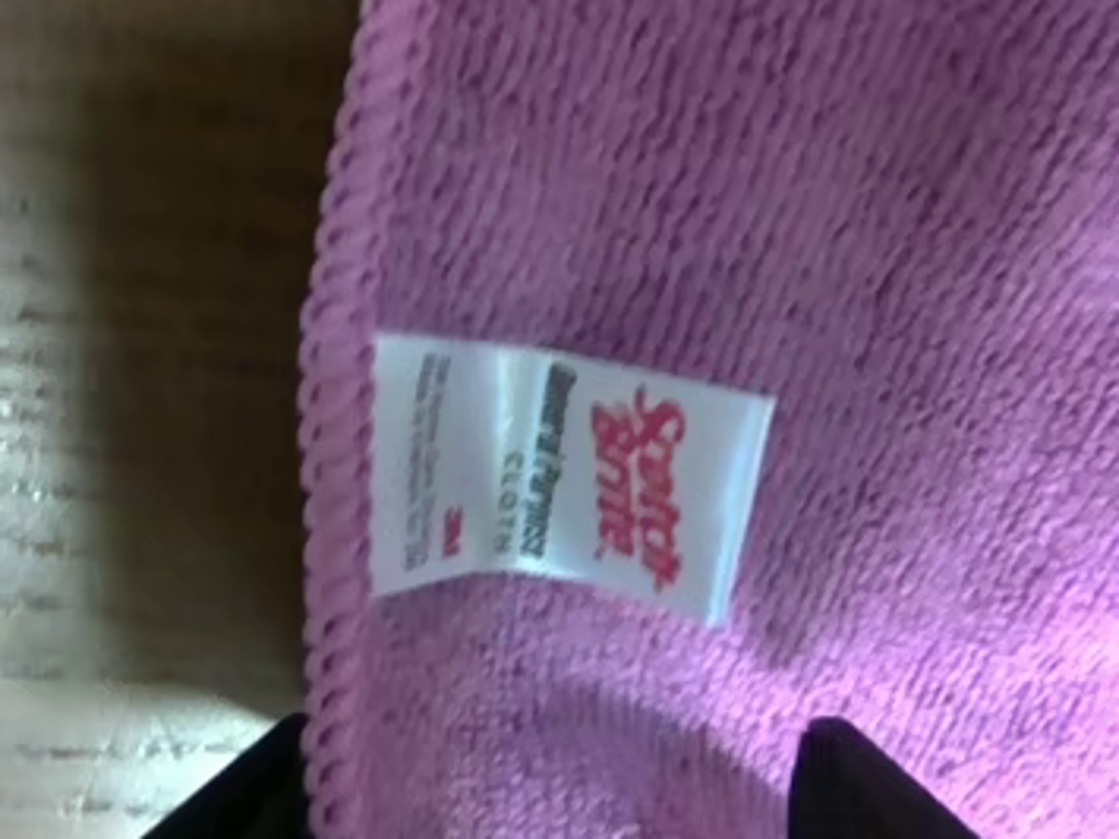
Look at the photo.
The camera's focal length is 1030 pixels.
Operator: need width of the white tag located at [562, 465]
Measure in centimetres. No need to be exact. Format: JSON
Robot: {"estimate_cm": 2}
